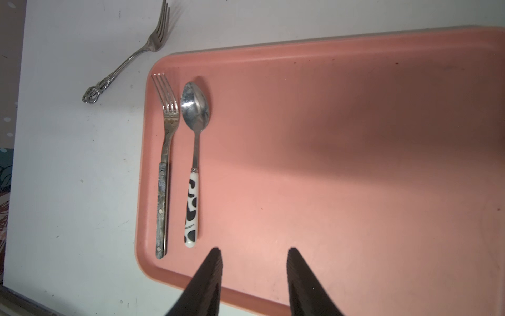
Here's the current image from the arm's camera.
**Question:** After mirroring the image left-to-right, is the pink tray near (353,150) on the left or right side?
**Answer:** Left.

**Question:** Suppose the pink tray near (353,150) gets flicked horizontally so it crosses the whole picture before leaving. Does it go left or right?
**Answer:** Left.

